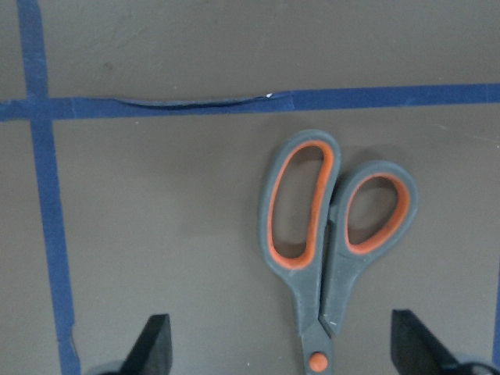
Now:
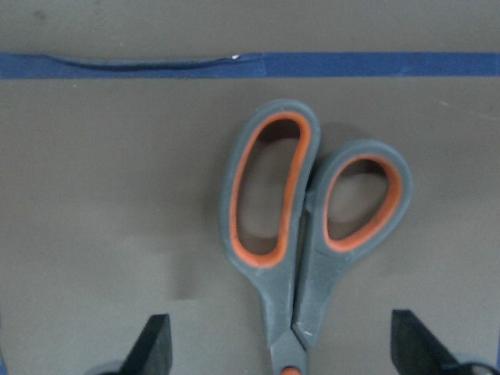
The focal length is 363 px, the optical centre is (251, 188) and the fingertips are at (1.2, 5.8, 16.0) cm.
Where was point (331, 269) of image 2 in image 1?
[351, 269]
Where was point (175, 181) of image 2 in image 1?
[220, 199]
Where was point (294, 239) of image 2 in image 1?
[321, 245]
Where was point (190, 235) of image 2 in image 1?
[233, 243]
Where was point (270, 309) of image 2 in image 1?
[301, 304]
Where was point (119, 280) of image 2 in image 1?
[174, 281]
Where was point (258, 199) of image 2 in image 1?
[289, 211]
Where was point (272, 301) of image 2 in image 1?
[303, 297]
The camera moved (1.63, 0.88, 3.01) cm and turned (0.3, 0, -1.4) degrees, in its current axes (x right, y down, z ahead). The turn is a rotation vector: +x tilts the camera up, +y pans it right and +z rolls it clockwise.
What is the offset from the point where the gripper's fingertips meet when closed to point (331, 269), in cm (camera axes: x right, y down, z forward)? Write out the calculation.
Match in image 1: (351, 269)
Lens distortion: small
With the camera's turn undone = (351, 269) rotated by (-0.3, 0, 1.4) degrees = (349, 273)
Parallax in x = 349 - 331 = 18 px
Pixels from centre = 349 - 251 = 98 px
Depth = (focal length × move right - pixels from centre × move ahead) / parallax = (363 × 1.63 - 98 × 3.01) / 18 = (591.69 - 294.98) / 18 = 296.71 / 18 = 16.5 cm
Right of the camera = (x - centre x) × depth / focal length = (331 - 251) × 16.5 / 363 = 3.6 cm
Down from the camera = (y - centre y) × depth / focal length = (269 - 188) × 16.5 / 363 = 3.7 cm
Offset = (right, down, depth) - fingertips = (3.6, 3.7, 16.5) - (1.2, 5.8, 16.0) = (2.4, -2.1, 0.5) cm
Between the fingers? no
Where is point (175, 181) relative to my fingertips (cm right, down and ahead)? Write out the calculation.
Match in image 1: (220, 199)
Lens distortion: small
With the camera's turn undone = (220, 199) rotated by (-0.3, 0, 1.4) degrees = (220, 200)
Parallax in x = 220 - 175 = 45 px
Pixels from centre = 220 - 251 = -31 px
Depth = (focal length × move right - pixels from centre × move ahead) / parallax = (363 × 1.63 - (-31) × 3.01) / 45 = (591.69 - (-93.31)) / 45 = 685 / 45 = 15.2 cm
Right of the camera = (x - centre x) × depth / focal length = (175 - 251) × 15.2 / 363 = -3.2 cm
Down from the camera = (y - centre y) × depth / focal length = (181 - 188) × 15.2 / 363 = -0.3 cm
Offset = (right, down, depth) - fingertips = (-3.2, -0.3, 15.2) - (1.2, 5.8, 16.0) = (-4.4, -6.1, -0.8) cm
Between the fingers? no
